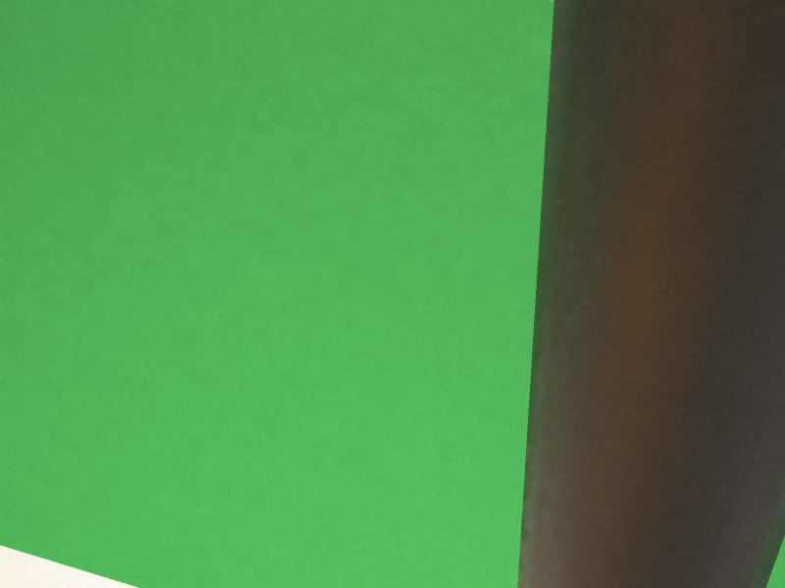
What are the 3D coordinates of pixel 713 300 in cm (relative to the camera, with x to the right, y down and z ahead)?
(6.5, 0.1, 19.4)

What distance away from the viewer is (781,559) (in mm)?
1607

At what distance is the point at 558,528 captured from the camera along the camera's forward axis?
270 mm

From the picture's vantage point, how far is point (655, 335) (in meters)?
0.205

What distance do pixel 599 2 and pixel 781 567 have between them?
1.624 metres

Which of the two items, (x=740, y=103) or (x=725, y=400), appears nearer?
(x=740, y=103)

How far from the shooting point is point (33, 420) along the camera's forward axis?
1644mm

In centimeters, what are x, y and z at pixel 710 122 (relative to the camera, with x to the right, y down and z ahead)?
(5.6, -3.0, 17.0)

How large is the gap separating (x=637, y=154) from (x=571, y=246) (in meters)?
0.034

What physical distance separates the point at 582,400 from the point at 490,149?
2.226 metres

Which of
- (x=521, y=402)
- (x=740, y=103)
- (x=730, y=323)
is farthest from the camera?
(x=521, y=402)

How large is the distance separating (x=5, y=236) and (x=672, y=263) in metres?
1.981

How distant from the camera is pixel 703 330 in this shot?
200mm

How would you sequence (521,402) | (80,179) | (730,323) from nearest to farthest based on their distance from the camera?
(730,323), (521,402), (80,179)

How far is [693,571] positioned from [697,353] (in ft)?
0.260

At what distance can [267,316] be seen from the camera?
1893 millimetres

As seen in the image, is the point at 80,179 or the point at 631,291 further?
the point at 80,179

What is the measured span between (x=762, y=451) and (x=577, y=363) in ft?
0.156

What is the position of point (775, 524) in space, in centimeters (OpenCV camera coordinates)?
(10.1, 6.1, 25.5)

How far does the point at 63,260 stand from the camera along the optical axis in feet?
6.384

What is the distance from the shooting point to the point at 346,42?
8.977ft

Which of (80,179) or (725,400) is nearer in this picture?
(725,400)

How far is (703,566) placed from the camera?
251 mm
